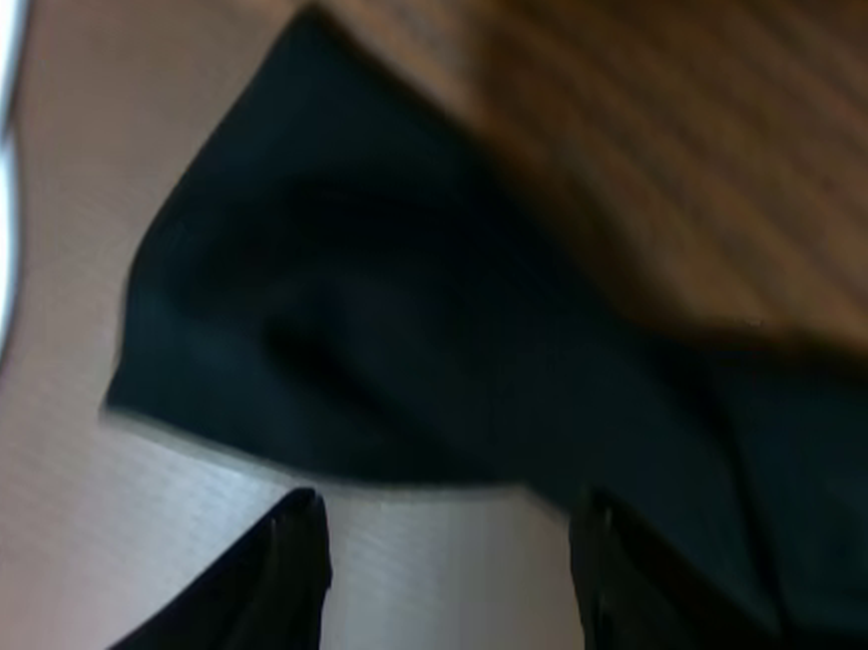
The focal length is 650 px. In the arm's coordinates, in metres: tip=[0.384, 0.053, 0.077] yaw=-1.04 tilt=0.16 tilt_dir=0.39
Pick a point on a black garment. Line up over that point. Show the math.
Black garment: pixel (372, 337)
Where the gripper would land: (439, 324)
Offset right in the image: about -0.019 m
Offset up in the image: about -0.004 m
Image right, in the arm's axes = (cos(yaw), sin(yaw)) = (cos(-1.04), sin(-1.04)) = (0.506, -0.862)
Image up, in the arm's axes = (-sin(yaw), cos(yaw)) = (0.862, 0.506)
Move = offset right * image right + offset up * image up = -0.019 * (0.506, -0.862) + (-0.004) * (0.862, 0.506) = (-0.013, 0.014) m
Target = tip + move = (0.384, 0.053) + (-0.013, 0.014) = (0.371, 0.067) m
Distance to move = sqrt((-0.013)^2 + 0.014^2) = 0.019 m
Lined up already (within 0.02 m)? 0.019 < 0.02, so yes
